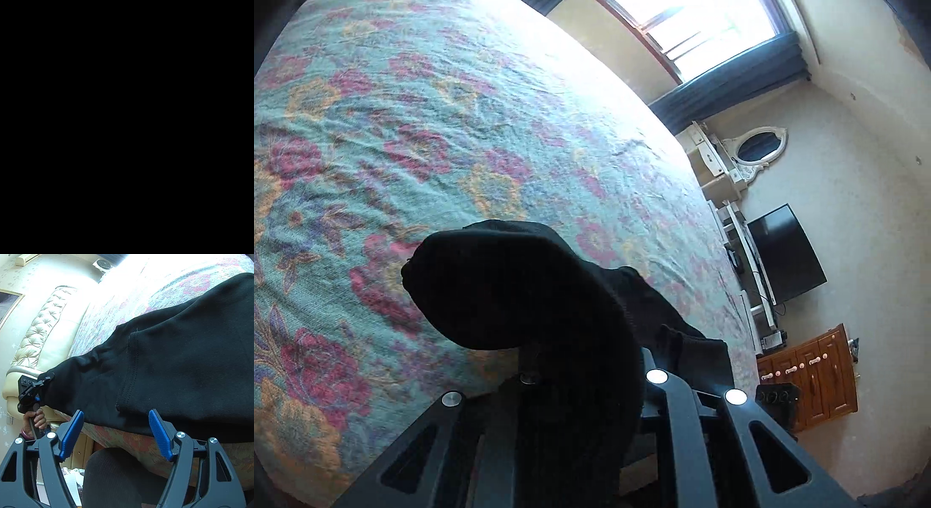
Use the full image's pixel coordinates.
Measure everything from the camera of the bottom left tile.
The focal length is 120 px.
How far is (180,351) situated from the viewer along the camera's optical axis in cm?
12.7

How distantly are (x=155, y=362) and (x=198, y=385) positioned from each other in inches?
2.46

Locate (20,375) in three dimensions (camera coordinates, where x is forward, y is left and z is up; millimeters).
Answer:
(752, 924, 50)

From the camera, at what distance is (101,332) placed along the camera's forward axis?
17.44 inches

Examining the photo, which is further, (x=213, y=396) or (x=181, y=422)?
(x=181, y=422)

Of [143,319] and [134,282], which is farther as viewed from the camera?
[134,282]

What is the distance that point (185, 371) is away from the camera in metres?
0.120

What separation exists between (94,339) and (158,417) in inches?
19.21

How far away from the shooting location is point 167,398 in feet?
0.412

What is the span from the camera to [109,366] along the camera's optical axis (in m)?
0.245

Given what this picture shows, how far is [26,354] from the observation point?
83.4cm

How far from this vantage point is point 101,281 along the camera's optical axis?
137.3 cm

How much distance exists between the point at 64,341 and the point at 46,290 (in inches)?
46.51

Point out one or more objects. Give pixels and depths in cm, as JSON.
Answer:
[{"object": "cream tufted headboard", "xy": [38, 336], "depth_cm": 90.7}, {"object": "floral bedspread", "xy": [175, 289], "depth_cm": 17.9}]

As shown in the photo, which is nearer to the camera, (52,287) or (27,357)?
(27,357)

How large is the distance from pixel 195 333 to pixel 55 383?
0.332m

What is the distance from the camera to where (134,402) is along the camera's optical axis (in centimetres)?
14.7

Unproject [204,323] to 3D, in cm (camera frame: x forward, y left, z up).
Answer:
(11.2, -9.6, 6.9)
